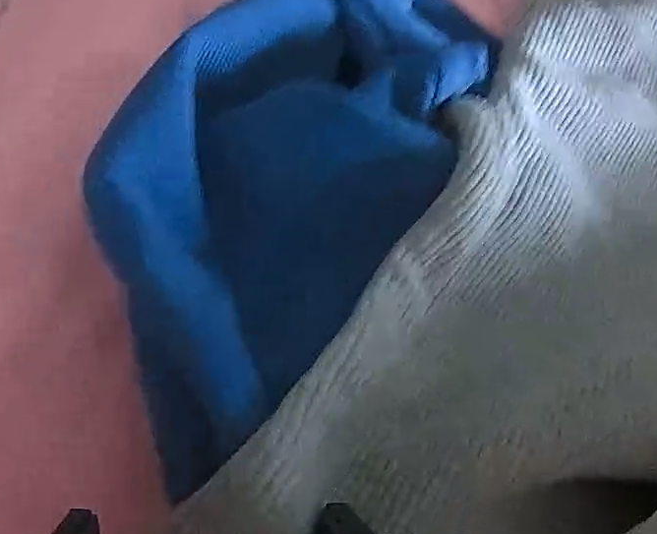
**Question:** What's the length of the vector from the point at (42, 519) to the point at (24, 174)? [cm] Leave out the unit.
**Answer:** 9.7

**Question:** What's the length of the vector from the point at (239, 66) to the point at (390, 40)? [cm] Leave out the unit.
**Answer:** 5.6

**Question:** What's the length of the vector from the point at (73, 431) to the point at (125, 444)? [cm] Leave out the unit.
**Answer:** 1.3

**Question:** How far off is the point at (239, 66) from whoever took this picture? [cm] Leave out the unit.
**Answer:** 20.6

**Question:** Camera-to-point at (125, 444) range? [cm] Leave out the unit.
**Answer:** 17.1

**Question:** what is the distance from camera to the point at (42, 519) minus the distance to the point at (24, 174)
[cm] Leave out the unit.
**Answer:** -4.0

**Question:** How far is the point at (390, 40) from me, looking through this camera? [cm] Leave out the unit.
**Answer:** 23.4

